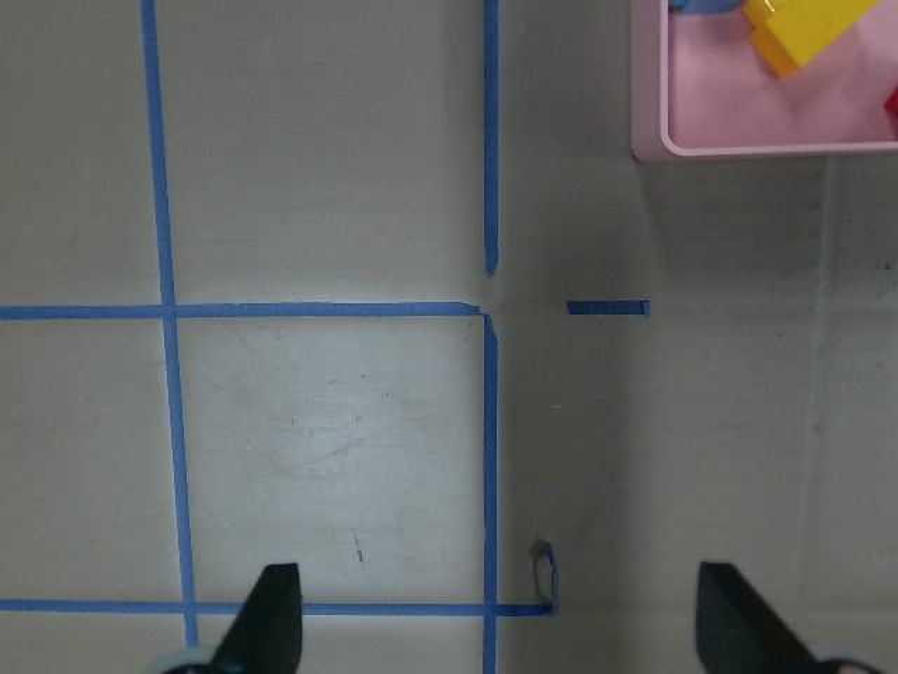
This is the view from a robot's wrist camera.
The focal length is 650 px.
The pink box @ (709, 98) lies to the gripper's right.
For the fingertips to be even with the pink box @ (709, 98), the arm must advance 32.0 cm.
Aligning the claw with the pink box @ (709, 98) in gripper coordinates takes 16.5 cm to the right and 19.1 cm up.
